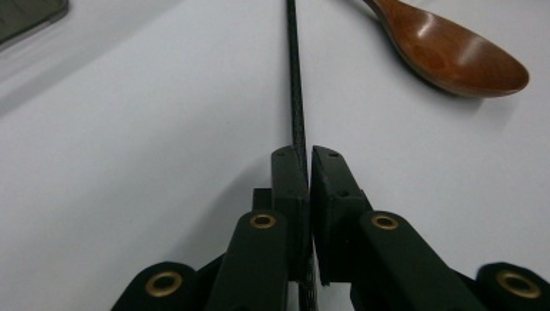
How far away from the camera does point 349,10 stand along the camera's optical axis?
0.167m

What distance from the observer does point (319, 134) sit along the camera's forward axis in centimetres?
13.4

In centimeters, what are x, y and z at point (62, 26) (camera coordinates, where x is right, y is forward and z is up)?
(-10.1, 14.6, 6.2)

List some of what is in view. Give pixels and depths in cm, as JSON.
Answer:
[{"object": "black chopstick", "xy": [295, 89], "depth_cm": 14.0}]

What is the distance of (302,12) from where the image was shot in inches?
6.46

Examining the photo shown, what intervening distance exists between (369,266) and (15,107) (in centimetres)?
14.8

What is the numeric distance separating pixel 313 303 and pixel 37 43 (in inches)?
6.32

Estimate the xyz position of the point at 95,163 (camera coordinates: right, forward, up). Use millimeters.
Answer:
(-70, 120, -3)

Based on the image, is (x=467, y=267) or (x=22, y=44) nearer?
(x=467, y=267)

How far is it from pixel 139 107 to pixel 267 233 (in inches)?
3.69

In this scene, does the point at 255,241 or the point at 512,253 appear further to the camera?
the point at 512,253

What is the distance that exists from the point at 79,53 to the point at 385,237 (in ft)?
0.493

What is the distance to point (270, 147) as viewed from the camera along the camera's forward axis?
0.424ft

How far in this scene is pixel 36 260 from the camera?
104 mm

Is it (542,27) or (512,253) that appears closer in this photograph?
(512,253)

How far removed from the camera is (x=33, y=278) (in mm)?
102

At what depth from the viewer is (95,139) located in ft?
0.408

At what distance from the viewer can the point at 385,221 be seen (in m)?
0.072
